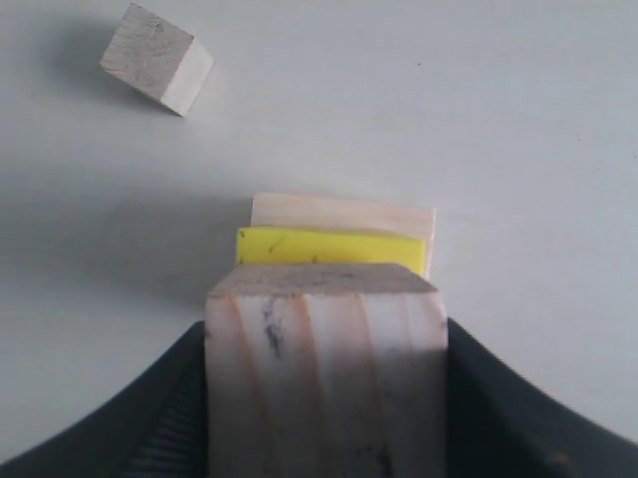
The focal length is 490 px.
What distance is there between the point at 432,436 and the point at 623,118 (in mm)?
281

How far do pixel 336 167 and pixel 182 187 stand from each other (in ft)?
0.308

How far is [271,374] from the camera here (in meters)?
0.096

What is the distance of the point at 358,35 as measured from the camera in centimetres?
29.2

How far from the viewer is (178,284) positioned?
299 mm

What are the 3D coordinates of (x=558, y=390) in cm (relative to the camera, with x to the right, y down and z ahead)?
(14.0, 9.9, 28.7)

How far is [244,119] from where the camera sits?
0.296m

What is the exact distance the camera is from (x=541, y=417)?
0.233 ft

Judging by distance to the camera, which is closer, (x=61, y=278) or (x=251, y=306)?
(x=251, y=306)

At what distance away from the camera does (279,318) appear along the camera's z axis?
9.6 cm

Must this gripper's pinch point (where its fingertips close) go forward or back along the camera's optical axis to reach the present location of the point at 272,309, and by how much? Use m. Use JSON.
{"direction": "back", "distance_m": 0.024}

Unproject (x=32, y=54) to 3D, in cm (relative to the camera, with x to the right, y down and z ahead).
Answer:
(-17.4, -10.2, 30.3)

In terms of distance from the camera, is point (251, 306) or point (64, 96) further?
point (64, 96)

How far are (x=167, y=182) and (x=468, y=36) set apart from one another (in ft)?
0.649

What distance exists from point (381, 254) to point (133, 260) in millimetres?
197

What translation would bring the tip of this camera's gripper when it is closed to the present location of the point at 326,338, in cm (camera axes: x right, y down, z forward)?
(0.0, -1.0, -2.1)

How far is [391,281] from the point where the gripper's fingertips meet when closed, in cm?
2.5

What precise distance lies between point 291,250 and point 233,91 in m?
0.172

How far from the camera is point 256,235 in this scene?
15.5cm

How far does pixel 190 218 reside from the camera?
0.299 meters

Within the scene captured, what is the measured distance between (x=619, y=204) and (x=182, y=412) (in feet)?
0.928

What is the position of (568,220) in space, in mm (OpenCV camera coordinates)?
(145, 0, 286)

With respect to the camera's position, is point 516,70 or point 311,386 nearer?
point 311,386

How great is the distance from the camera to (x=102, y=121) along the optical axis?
301 mm

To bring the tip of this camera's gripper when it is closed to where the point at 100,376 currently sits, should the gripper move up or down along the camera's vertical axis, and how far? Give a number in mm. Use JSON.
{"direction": "down", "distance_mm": 62}
